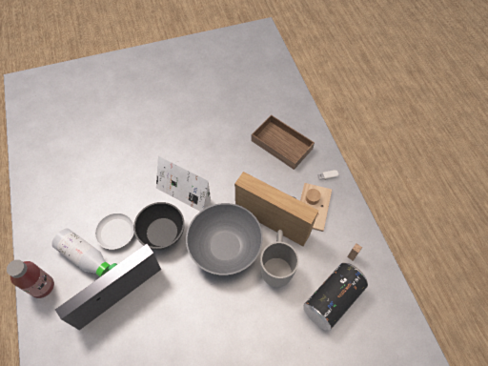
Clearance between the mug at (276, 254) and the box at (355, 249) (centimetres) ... 11.6
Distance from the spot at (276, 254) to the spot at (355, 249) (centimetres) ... 15.9
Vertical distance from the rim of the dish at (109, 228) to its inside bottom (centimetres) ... 1.2
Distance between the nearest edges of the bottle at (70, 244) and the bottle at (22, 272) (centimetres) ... 4.5
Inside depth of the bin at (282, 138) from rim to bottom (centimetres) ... 2.5
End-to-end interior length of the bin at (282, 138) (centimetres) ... 12.5
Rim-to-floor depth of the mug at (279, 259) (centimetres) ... 7.3
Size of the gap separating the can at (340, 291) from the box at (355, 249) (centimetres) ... 3.0
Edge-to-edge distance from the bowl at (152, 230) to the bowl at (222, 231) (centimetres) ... 1.1
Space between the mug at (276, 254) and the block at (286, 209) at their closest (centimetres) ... 1.1
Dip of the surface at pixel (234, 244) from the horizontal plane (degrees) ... 1
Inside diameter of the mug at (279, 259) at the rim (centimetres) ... 6.7
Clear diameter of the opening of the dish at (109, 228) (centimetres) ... 8.0
